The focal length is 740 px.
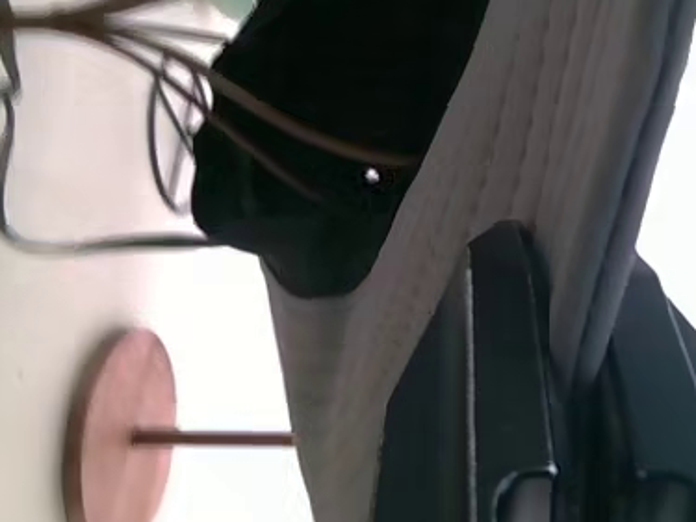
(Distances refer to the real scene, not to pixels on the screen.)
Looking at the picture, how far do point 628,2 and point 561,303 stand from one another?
0.028m

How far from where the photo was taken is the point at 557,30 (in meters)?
0.083

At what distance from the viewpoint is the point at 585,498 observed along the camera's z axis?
0.065 meters

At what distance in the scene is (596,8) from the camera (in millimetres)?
71

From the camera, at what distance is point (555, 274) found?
0.070 meters

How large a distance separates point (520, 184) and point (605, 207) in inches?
0.97

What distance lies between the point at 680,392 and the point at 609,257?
0.013 meters

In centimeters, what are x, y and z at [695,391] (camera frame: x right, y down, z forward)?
(2.9, 1.1, 6.0)

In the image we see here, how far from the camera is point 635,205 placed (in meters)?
0.062

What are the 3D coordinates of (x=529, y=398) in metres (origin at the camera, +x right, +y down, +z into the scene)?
(0.015, 0.011, 0.061)

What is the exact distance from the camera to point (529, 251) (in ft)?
0.258

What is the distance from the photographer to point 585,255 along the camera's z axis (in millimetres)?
65

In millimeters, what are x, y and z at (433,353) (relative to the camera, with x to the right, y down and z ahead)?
(8, 8, 66)

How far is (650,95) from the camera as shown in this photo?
0.060 m

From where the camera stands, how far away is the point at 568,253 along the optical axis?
0.220ft
